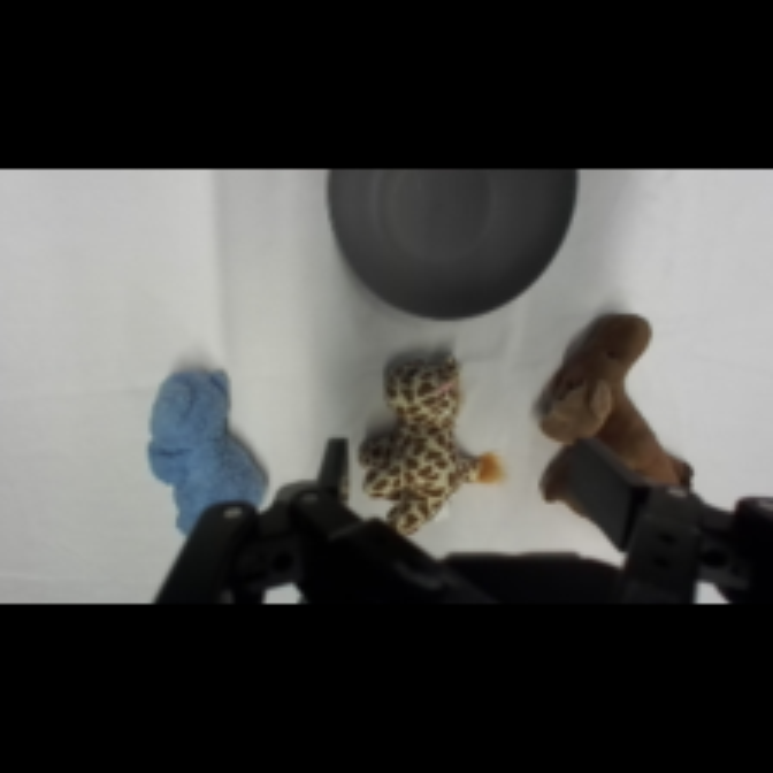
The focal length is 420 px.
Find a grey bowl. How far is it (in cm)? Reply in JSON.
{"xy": [453, 239], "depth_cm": 35.3}
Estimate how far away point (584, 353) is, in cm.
36.5
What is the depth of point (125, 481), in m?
0.425
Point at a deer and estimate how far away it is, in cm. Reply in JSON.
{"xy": [605, 405], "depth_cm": 34.1}
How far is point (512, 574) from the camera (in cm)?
8.4
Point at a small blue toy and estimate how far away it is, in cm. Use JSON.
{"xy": [198, 446], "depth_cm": 36.3}
